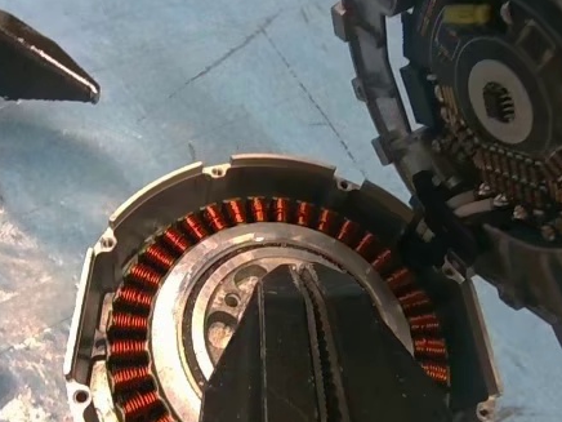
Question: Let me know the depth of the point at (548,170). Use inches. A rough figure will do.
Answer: 3 inches

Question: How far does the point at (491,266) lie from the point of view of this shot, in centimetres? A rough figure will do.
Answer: 11 centimetres

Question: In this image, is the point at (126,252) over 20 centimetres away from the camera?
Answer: nope

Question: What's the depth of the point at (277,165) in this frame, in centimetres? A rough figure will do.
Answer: 14 centimetres

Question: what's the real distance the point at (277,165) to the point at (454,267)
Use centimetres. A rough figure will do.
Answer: 5 centimetres

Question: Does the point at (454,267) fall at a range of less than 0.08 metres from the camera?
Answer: nope

